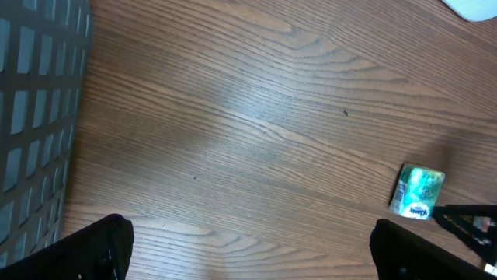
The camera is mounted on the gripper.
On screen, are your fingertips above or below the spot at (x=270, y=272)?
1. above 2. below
1
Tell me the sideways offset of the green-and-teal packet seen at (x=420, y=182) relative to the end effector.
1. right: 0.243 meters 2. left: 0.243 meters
1
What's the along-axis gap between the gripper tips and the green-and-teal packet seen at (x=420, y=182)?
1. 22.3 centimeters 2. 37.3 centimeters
1
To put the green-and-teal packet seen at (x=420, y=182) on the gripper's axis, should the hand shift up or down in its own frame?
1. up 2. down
2
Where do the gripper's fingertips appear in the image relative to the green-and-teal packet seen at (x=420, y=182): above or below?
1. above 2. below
2
